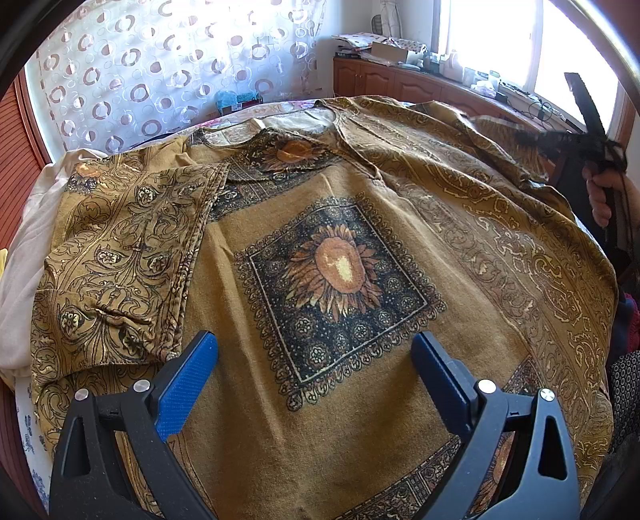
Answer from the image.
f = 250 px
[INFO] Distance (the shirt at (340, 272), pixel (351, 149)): 4.5 inches
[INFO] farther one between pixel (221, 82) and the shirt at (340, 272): pixel (221, 82)
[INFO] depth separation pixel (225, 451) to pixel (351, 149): 4.2 inches
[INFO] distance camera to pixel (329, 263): 4.9 inches
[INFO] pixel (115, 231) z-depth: 5.5 inches
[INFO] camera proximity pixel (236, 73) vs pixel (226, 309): pixel (226, 309)
